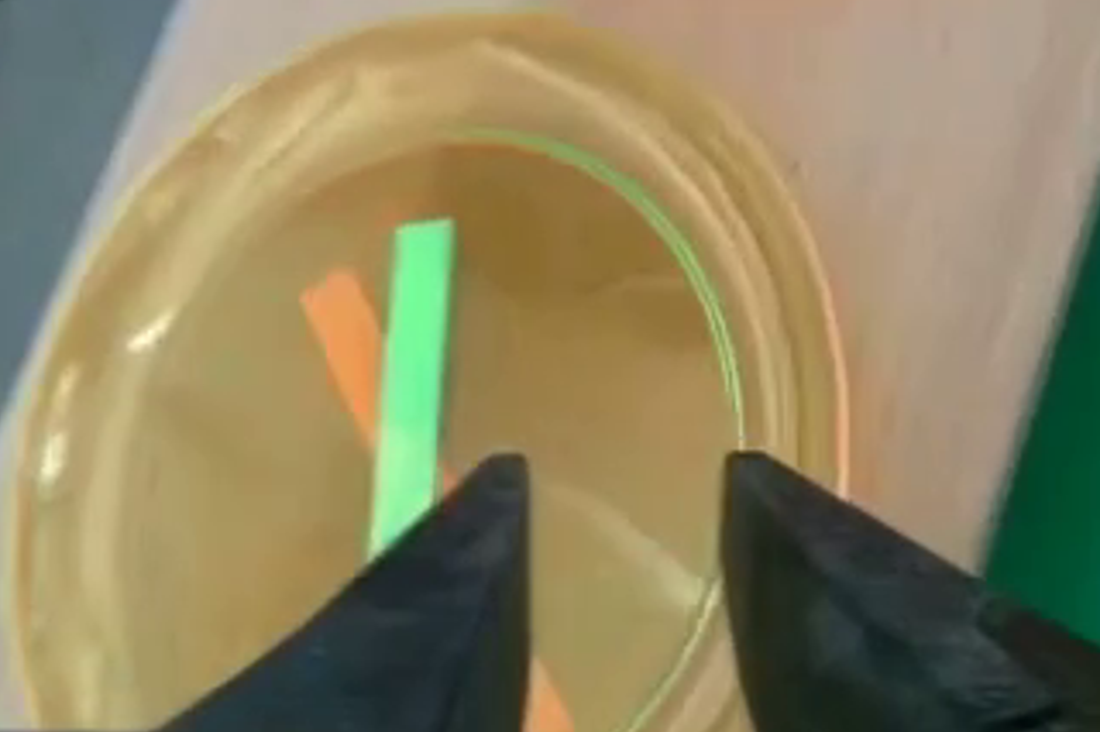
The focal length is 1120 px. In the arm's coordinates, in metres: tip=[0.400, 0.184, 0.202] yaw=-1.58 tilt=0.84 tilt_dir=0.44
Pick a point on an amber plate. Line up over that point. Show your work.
Amber plate: at (214, 420)
Where the gripper would land: (764, 592)
Gap right in the picture ≈ -0.098 m
Gap up in the picture ≈ 0.037 m
Picture right, in the arm's axes = (cos(yaw), sin(yaw)) = (cos(-1.58), sin(-1.58)) = (-0.009, -1.000)
Picture up, in the arm's axes = (-sin(yaw), cos(yaw)) = (1.000, -0.009)
Move = gap right * picture right + gap up * picture up = -0.098 * (-0.009, -1.000) + 0.037 * (1.000, -0.009) = (0.038, 0.098) m
Goal = tip + move = (0.400, 0.184) + (0.038, 0.098) = (0.438, 0.282) m
Distance to move = sqrt(0.038^2 + 0.098^2) = 0.105 m
Lined up to begin with (within 0.02 m)? 0.105 >= 0.02, so no
